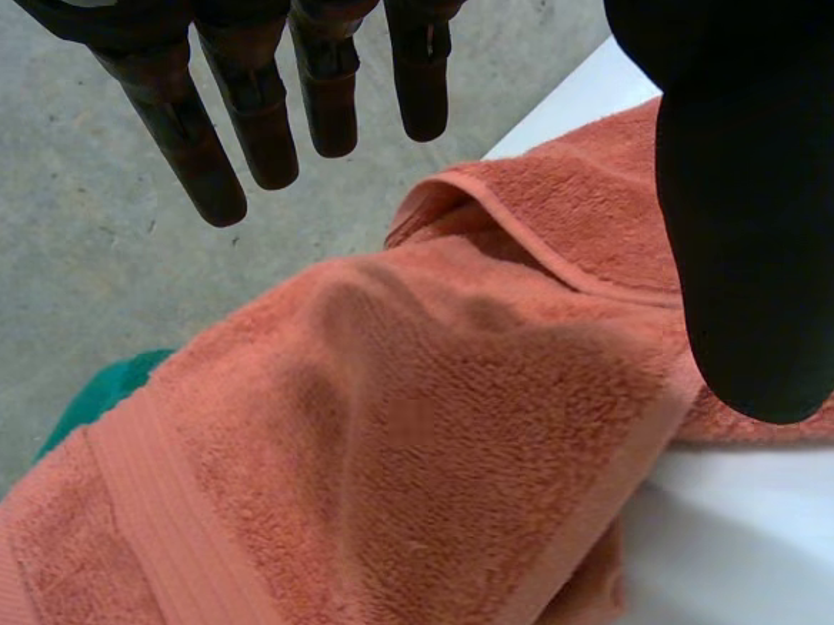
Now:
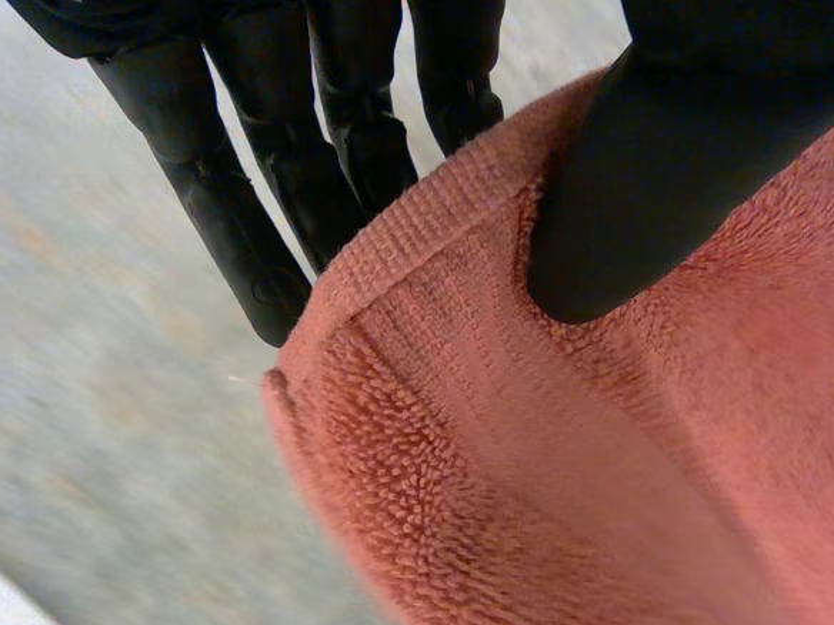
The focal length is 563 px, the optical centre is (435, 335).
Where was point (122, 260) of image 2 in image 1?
out of view
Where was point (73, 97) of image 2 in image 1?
out of view
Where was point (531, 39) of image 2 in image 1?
out of view
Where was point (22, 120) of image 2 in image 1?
out of view
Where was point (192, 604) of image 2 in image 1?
out of view
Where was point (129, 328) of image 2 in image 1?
out of view
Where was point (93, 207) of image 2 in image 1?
out of view
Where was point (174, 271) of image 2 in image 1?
out of view
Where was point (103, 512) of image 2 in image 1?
out of view
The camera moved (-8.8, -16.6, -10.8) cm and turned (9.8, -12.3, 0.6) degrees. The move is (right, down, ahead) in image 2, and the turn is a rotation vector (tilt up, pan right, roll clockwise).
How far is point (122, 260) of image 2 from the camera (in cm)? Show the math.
Same point in image 1: out of view, so can't triangulate
Depth ≈ 54.7 cm
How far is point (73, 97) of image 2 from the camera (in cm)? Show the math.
Same point in image 1: out of view, so can't triangulate
Depth ≈ 54.0 cm
